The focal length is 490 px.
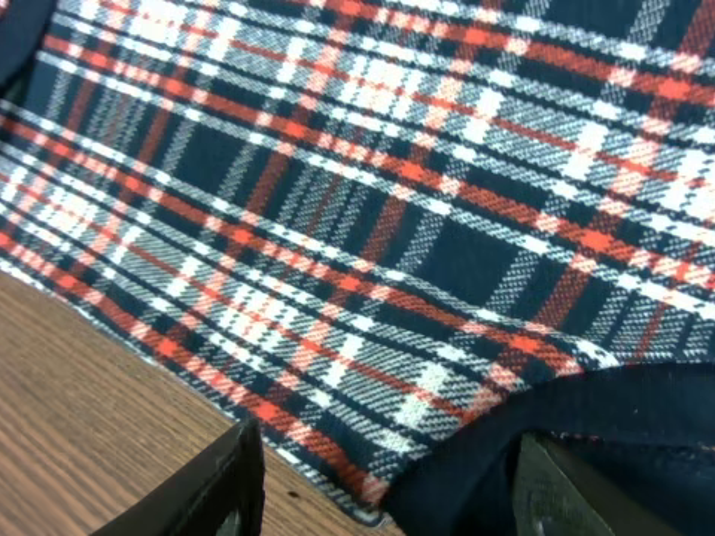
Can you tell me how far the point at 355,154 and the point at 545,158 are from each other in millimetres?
52

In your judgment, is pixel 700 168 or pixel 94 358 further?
pixel 94 358

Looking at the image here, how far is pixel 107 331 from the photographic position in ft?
0.543

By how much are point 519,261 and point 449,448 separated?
0.159 ft

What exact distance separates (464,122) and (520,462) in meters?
0.083

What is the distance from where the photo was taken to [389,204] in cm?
13.2

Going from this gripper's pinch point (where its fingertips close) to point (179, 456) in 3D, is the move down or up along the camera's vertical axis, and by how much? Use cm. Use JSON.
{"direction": "down", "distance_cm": 2.6}

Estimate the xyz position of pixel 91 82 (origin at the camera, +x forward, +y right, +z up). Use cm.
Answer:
(18.2, -9.6, 6.7)

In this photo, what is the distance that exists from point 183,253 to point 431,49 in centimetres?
9.8

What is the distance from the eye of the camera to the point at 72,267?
6.94 inches

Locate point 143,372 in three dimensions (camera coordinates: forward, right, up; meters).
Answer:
(0.168, -0.071, -0.035)

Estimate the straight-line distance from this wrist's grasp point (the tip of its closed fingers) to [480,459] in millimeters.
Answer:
28

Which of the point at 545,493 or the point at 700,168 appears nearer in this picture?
the point at 545,493

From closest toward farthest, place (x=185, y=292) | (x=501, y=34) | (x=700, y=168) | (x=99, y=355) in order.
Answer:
(x=700, y=168) < (x=501, y=34) < (x=185, y=292) < (x=99, y=355)

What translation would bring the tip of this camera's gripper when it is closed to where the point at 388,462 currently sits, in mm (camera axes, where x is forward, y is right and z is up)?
(23, 0, -13)

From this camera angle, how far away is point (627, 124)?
0.108 metres

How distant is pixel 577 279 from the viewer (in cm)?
11.0

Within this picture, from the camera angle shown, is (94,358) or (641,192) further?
(94,358)

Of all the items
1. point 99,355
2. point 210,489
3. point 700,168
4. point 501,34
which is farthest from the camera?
point 99,355

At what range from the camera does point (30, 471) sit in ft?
0.612

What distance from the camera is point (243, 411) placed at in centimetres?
13.9

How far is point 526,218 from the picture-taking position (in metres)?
0.116

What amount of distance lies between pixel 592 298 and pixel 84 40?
196mm

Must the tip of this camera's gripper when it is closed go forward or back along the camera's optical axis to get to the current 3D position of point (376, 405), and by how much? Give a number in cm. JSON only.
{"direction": "forward", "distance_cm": 2.8}

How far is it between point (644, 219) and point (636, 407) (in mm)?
42

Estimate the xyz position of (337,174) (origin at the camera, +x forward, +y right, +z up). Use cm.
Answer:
(13.9, -0.5, 2.7)

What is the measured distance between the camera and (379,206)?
133 millimetres
